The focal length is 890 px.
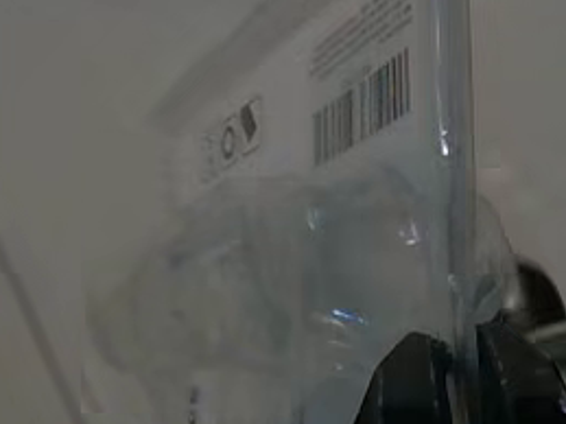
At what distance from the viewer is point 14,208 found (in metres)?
0.662

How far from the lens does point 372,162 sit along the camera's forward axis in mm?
140

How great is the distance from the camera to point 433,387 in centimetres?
9.1

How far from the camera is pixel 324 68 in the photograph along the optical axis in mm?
169

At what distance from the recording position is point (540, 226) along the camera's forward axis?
1.985 feet

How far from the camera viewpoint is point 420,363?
96 millimetres

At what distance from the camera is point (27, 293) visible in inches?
26.34
